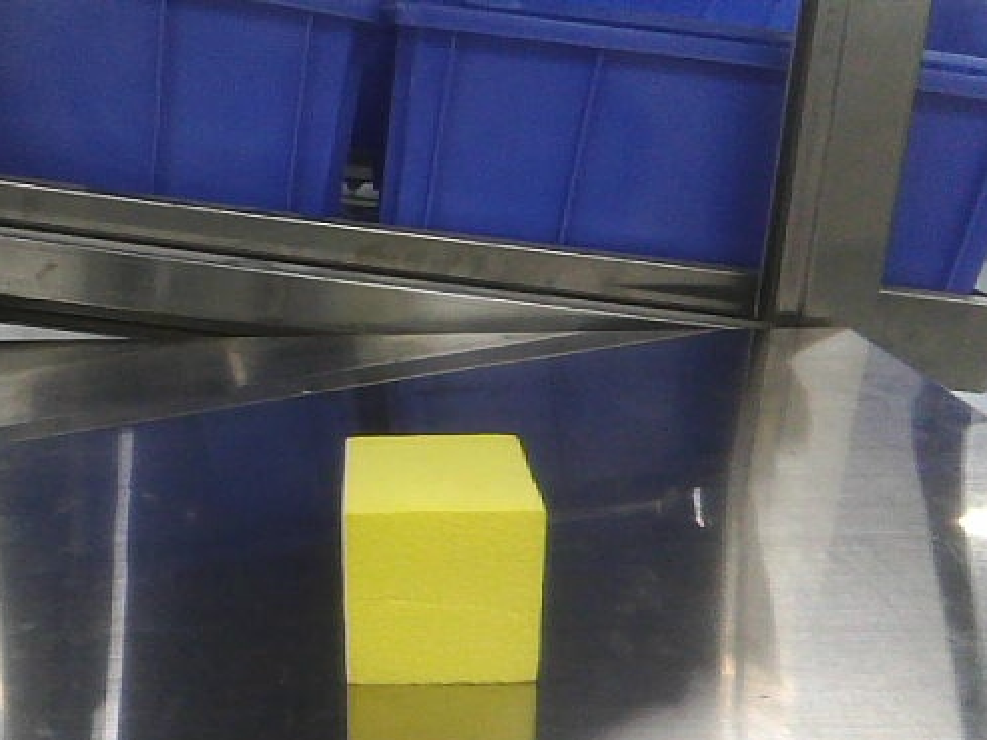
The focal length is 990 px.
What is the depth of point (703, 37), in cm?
68.3
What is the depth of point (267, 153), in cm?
72.8
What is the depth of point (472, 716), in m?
0.312
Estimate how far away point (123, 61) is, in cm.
70.6
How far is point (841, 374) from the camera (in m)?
0.674
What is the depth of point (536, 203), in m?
0.722
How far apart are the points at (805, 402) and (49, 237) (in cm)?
53.5
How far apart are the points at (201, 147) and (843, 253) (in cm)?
45.2
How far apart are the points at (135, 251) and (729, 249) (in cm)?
43.4
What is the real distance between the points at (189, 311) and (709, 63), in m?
0.392
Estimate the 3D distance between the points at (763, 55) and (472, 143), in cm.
20.5
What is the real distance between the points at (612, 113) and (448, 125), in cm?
11.7
